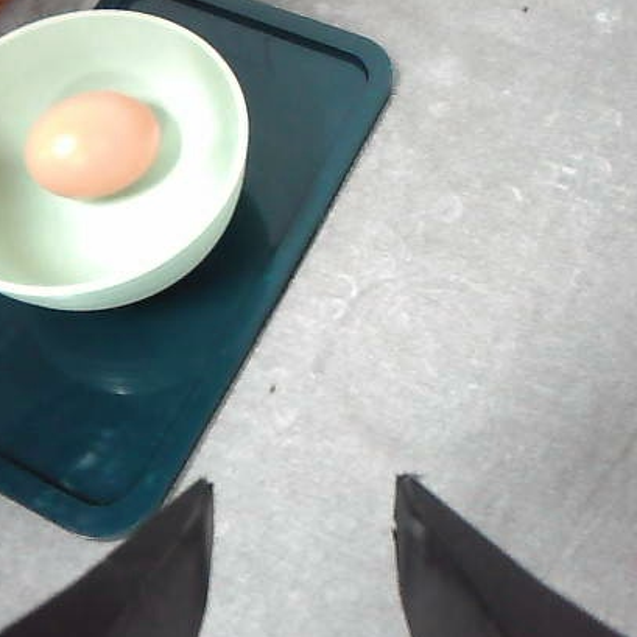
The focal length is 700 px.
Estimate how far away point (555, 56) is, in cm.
35.4
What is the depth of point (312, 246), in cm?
32.2
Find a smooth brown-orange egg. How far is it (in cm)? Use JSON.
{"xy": [94, 144], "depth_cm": 29.9}
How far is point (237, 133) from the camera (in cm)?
27.7
